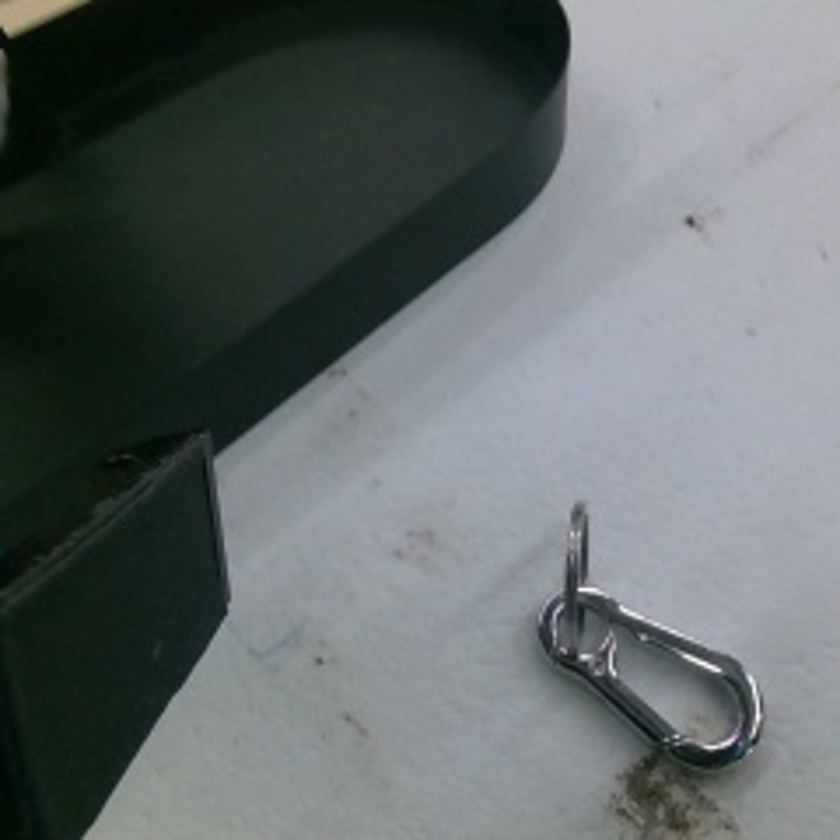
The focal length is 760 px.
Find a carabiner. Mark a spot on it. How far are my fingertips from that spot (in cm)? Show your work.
Where the fingertips would meet: at (572, 470), depth ~ 11.4 cm
Carabiner: at (593, 666), depth ~ 15.5 cm
Forward = object depth - fingertip depth = 15.5 - 11.4 = 4.1 cm
Right of the fingertips ~ 0.8 cm
Down from the fingertips ~ 4.3 cm
Straight-line distance = sqrt(forward**2 + right**2 + down**2) = sqrt(4.1**2 + 0.8**2 + 4.3**2) = 6.0 cm
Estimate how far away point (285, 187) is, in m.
0.240
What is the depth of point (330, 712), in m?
0.156
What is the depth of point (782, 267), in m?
0.219
